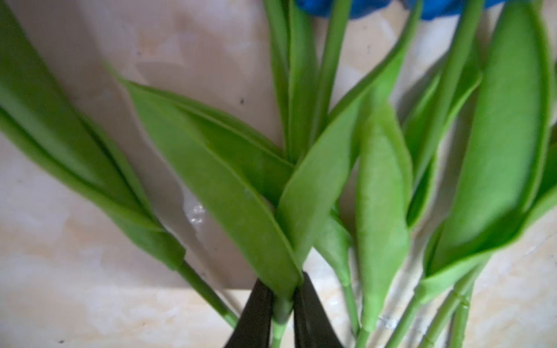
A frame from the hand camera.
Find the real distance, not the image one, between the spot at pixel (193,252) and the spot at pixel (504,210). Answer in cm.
12.6 cm

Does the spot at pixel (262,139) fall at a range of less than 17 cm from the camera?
yes

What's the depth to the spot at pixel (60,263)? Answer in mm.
84 mm

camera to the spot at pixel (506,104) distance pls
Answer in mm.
64 mm

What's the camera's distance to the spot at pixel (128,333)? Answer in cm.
10.0 cm

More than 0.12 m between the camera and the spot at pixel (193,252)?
no

